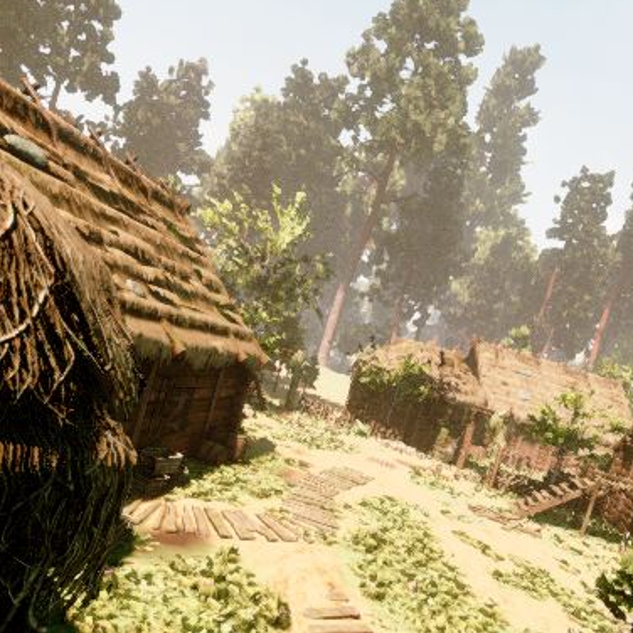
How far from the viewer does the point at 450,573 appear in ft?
41.3

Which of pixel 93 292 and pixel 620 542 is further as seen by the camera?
pixel 620 542

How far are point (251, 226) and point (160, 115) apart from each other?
112 ft

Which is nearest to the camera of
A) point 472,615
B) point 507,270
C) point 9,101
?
point 472,615

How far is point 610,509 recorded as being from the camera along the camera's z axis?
23.8 metres

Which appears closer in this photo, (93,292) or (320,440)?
(93,292)

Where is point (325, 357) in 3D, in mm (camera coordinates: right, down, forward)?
(1215, 5720, 70529)

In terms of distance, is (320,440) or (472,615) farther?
(320,440)

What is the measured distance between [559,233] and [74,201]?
78.8 meters

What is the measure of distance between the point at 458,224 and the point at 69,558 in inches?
3168

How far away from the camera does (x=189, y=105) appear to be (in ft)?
238

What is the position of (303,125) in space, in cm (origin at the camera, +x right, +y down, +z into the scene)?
(-163, -2446, 7509)

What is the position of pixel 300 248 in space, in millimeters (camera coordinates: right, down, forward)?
(-2219, -9027, 77398)

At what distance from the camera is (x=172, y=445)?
14673 mm

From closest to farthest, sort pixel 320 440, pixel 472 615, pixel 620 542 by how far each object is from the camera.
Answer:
pixel 472 615
pixel 620 542
pixel 320 440

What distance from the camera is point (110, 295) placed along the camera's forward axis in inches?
95.7

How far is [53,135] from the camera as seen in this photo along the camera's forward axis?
1284 centimetres

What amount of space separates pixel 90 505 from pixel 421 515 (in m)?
16.0

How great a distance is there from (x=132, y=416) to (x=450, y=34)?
2789 inches

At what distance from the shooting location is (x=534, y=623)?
37.4ft

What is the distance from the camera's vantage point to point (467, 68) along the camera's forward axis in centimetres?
6874

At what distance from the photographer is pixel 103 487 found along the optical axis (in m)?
1.99

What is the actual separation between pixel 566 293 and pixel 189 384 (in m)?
69.5
